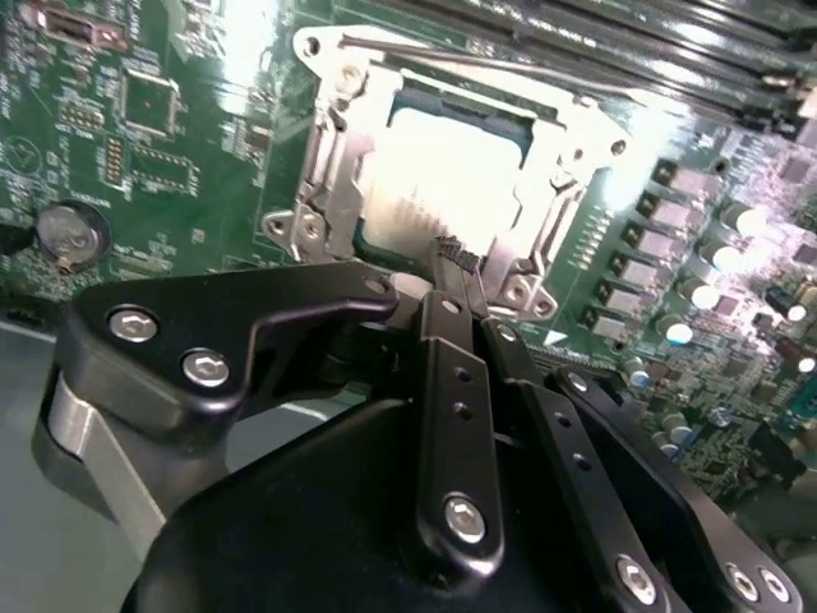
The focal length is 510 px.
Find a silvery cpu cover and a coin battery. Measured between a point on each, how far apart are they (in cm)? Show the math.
Silvery cpu cover: pixel (335, 167), depth ≈ 15.2 cm
Coin battery: pixel (68, 230), depth ≈ 16.5 cm
Offset in the image plane ≈ 9.2 cm
Depth offset = 16.5 - 15.2 = 1.3 cm
Straight-line distance = sqrt(offset in the image plane^2 + depth offset^2) = sqrt(9.2^2 + 1.3^2) = 9.3 cm
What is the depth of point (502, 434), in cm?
9.9
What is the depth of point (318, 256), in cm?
16.6
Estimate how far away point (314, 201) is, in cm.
15.7
